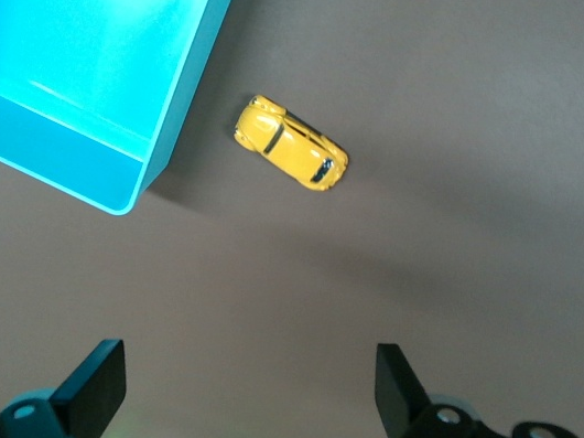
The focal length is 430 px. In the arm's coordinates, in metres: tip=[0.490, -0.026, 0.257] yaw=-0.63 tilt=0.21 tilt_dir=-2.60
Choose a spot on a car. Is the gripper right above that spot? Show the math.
Car: pixel (290, 157)
Where the gripper would land: (289, 194)
Gap right in the picture ≈ 0.003 m
Gap up in the picture ≈ 0.042 m
Picture right, in the arm's axes = (cos(yaw), sin(yaw)) = (cos(-0.63), sin(-0.63)) = (0.808, -0.589)
Picture up, in the arm's axes = (-sin(yaw), cos(yaw)) = (0.589, 0.808)
Move = gap right × picture right + gap up × picture up = 0.003 × (0.808, -0.589) + 0.042 × (0.589, 0.808) = (0.027, 0.032) m
Goal = tip + move = (0.490, -0.026) + (0.027, 0.032) = (0.517, 0.006) m
Length of the move = √(0.027² + 0.032²) = 0.042 m
Lined up (within 0.02 m)? 0.042 ≥ 0.02, so no
